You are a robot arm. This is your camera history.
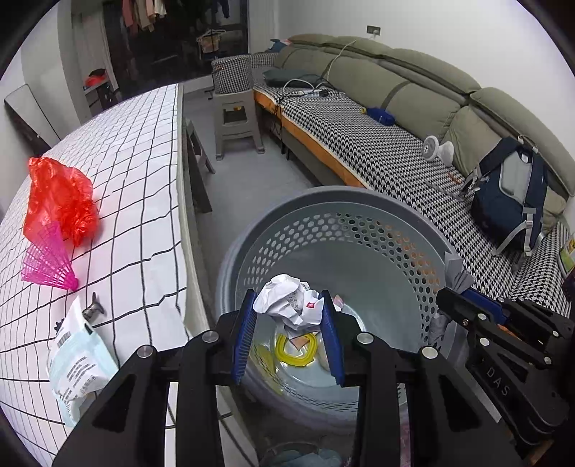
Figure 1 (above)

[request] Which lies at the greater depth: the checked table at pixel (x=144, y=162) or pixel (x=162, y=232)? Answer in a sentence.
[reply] My answer is the checked table at pixel (x=144, y=162).
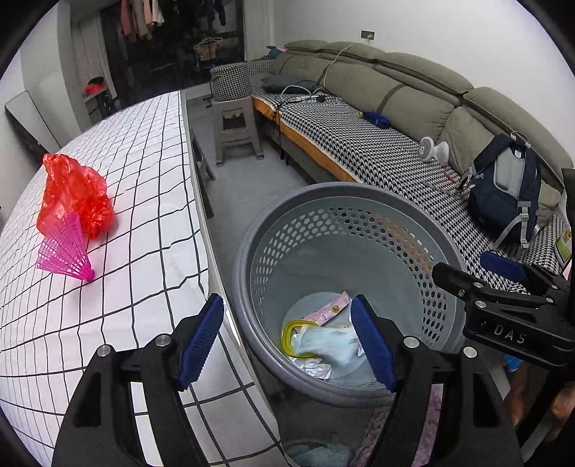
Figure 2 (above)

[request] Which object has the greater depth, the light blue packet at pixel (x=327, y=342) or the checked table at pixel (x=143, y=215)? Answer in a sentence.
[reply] The light blue packet is further away.
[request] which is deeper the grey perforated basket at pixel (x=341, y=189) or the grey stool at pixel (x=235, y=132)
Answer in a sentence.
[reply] It would be the grey stool.
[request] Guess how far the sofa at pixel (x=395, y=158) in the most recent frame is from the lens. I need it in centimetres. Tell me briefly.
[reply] Looks like 81.9 cm.
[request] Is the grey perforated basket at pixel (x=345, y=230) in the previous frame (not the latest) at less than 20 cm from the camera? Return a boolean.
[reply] false
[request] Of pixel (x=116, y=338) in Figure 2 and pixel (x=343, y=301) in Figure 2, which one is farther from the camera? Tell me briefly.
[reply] Pixel (x=343, y=301) in Figure 2, by depth.
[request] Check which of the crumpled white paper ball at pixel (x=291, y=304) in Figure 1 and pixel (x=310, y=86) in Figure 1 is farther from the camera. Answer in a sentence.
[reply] The farther one is pixel (x=310, y=86) in Figure 1.
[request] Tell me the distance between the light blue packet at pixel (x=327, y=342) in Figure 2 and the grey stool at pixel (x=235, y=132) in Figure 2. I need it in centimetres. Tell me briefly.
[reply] Around 151.7 cm.
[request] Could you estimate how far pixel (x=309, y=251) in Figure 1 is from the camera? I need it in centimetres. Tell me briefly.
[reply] Estimated at 32.3 cm.
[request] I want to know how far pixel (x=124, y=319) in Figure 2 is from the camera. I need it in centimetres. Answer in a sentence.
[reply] It's about 14.2 cm away.
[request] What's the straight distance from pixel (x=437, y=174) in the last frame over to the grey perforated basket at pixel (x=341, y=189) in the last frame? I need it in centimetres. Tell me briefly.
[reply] Straight line: 81.1 cm.
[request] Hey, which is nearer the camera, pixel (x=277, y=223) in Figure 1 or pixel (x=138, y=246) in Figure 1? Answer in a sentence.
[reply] That's pixel (x=138, y=246) in Figure 1.
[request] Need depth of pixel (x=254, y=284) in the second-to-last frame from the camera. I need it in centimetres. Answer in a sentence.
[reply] Pixel (x=254, y=284) in the second-to-last frame sits about 25.8 cm away.
